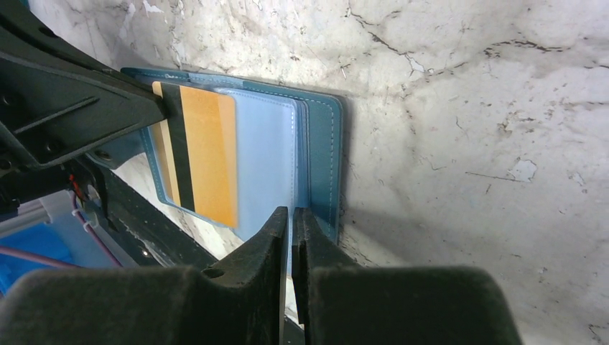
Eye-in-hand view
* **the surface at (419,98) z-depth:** 11.1 centimetres
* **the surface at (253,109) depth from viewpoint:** 14.9 centimetres
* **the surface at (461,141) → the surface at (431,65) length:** 2.8 centimetres
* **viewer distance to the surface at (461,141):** 10.8 centimetres
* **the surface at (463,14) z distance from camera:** 9.4 centimetres
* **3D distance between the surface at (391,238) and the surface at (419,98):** 6.4 centimetres
